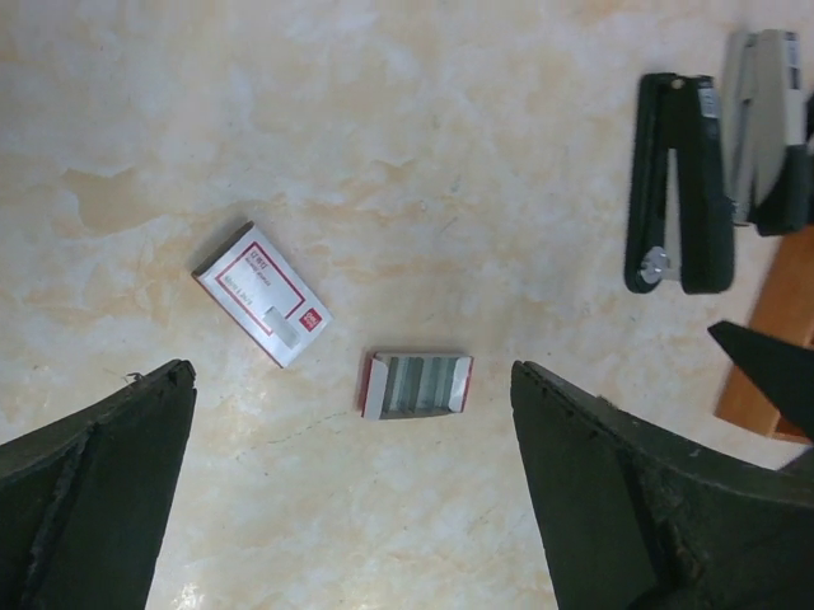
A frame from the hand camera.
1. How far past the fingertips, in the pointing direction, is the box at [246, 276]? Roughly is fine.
0.10 metres
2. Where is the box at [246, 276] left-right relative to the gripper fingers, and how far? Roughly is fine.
0.05 metres left
